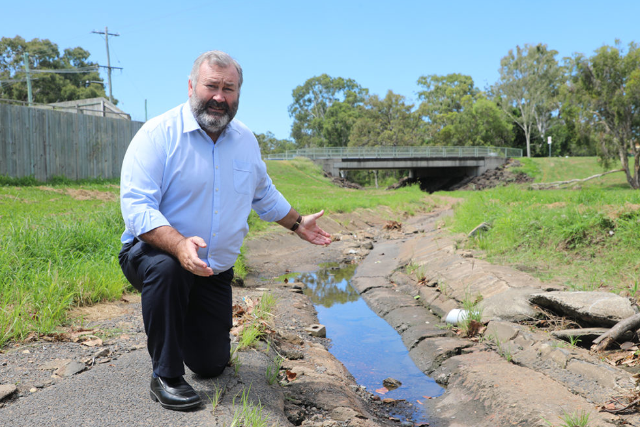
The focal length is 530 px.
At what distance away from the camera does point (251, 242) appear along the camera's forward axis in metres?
10.8

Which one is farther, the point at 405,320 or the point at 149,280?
the point at 405,320

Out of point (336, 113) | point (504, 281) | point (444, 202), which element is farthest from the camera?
point (336, 113)

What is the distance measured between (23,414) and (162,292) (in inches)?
37.6

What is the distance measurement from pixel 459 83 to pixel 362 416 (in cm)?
7160

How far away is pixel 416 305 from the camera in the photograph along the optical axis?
7.08m

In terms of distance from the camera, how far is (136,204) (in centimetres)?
279

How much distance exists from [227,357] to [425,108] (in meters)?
59.1

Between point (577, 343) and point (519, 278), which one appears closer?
point (577, 343)

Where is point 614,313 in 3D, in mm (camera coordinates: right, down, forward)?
(2614, 886, 4717)

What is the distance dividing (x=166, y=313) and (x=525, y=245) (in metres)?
6.42

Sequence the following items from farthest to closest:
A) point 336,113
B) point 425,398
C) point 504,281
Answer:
point 336,113 → point 504,281 → point 425,398

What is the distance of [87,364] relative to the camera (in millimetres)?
3527

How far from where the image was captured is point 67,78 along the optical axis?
53812 mm

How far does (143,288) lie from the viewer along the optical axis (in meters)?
2.91

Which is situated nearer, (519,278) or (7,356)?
(7,356)

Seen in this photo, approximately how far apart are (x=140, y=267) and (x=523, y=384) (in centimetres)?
295

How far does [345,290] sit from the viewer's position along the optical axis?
855 cm

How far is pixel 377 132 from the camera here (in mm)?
56717

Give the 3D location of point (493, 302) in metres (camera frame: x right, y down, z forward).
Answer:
(1.89, 0.97, 5.78)

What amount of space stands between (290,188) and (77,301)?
886 inches

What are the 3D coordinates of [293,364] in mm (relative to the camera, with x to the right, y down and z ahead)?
(-214, 1220, 4285)

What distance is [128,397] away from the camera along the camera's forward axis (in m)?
3.00
